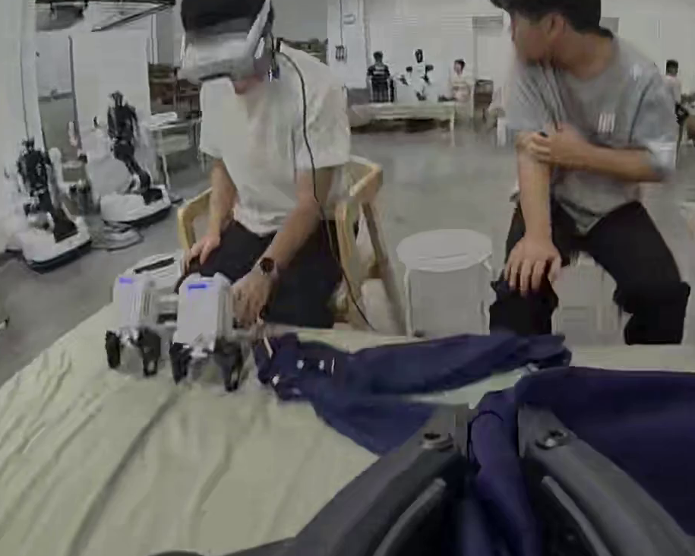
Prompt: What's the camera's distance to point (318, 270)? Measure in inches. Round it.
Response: 43 inches

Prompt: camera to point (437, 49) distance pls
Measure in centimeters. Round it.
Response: 693 centimeters

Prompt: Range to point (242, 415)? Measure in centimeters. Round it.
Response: 71 centimeters

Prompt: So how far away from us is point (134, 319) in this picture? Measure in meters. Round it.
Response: 0.87 meters

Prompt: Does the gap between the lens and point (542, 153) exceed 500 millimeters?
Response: Yep

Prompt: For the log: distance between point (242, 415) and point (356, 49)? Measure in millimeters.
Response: 8144 millimeters

